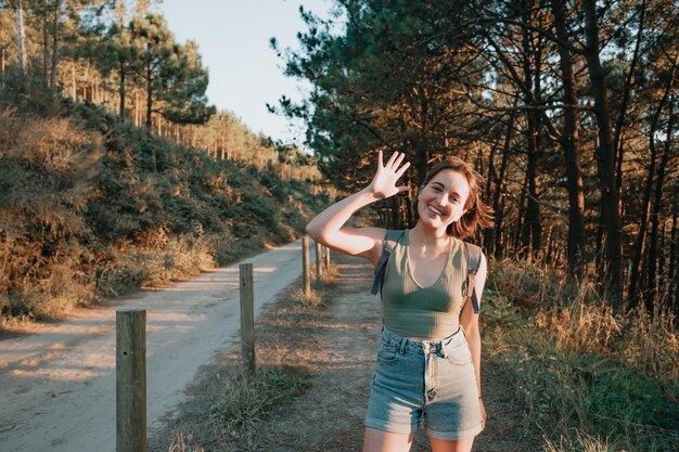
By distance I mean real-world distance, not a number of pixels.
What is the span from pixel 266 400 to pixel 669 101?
39.0ft

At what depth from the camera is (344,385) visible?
5117 mm

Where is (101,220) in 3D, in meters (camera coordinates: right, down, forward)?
(-6.45, -0.15, 12.61)

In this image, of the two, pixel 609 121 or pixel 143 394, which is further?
pixel 609 121

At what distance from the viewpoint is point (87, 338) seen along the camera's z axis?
683 centimetres

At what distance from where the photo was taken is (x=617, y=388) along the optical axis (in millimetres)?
4312

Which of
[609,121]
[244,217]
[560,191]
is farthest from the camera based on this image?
[244,217]

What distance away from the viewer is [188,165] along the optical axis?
83.5 feet

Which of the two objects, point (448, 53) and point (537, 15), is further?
point (537, 15)

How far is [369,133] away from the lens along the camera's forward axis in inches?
548

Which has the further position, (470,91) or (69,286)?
(470,91)

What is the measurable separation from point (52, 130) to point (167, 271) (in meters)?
4.19

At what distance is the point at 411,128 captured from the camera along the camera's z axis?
40.2 feet

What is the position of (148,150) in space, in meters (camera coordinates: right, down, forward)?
(-9.33, -3.70, 22.69)

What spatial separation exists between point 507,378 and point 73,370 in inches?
197

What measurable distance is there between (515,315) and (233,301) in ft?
18.4

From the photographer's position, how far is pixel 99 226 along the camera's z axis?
12.6 m

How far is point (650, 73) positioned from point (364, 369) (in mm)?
10225

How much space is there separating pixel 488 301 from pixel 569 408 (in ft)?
11.4

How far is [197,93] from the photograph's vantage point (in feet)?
96.8

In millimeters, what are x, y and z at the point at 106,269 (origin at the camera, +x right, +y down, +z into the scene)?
(-5292, 987, 10586)

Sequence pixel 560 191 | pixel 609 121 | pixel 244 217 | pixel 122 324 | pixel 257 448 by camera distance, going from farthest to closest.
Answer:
1. pixel 244 217
2. pixel 560 191
3. pixel 609 121
4. pixel 257 448
5. pixel 122 324

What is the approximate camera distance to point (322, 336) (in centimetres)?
704
